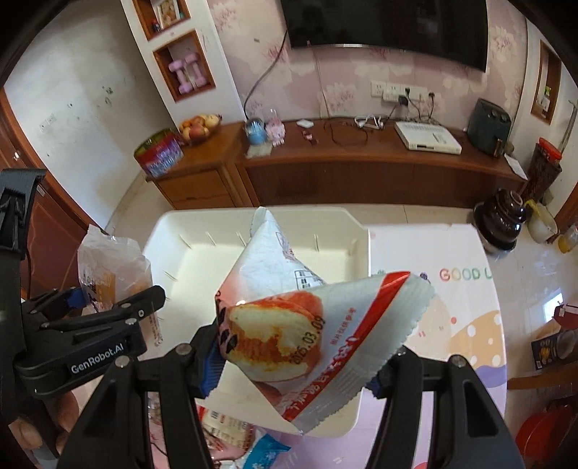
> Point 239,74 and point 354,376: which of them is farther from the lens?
point 239,74
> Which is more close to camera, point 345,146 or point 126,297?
point 126,297
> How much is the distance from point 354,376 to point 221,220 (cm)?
28.8
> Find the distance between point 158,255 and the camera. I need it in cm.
31.0
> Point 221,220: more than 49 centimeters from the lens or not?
no
